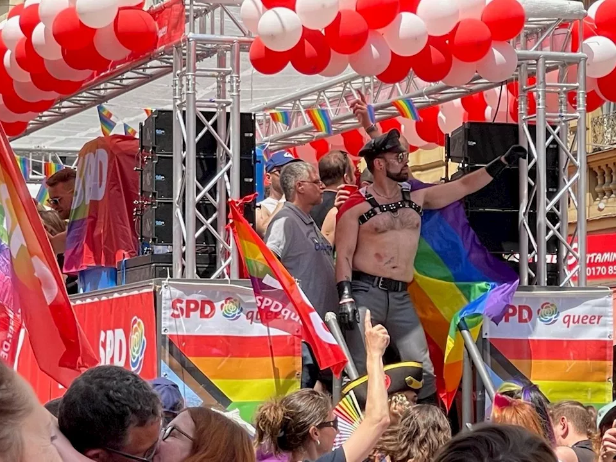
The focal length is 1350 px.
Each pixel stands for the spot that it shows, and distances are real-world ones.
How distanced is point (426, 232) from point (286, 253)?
3.86ft

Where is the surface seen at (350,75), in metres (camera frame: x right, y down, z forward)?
(0.42, -1.56, 13.49)

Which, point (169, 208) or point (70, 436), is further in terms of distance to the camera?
point (169, 208)

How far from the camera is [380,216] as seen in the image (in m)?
8.93

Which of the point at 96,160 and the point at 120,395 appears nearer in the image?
the point at 120,395

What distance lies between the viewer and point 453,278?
951cm

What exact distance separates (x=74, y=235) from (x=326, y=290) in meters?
2.57

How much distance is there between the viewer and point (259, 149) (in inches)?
562

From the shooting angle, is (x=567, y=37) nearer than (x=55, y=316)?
No

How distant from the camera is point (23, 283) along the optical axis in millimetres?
6653

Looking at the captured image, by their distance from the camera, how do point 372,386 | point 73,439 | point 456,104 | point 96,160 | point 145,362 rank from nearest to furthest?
point 73,439, point 372,386, point 145,362, point 96,160, point 456,104

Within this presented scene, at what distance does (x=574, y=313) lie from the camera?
30.8 ft

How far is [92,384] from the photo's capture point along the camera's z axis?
9.92 ft

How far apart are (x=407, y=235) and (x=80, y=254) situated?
288cm

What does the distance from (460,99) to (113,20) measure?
4.24 metres

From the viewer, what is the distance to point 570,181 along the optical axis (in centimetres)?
959

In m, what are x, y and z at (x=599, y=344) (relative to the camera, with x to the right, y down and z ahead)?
(2.05, 0.80, 9.43)

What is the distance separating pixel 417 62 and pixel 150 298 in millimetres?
2546

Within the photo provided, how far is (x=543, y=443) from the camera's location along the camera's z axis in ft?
7.56

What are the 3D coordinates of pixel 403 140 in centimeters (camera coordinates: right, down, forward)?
(67, -63, 947)

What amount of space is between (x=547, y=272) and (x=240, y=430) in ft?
22.2

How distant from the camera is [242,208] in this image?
8.85 meters

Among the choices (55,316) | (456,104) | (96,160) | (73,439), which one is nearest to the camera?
(73,439)
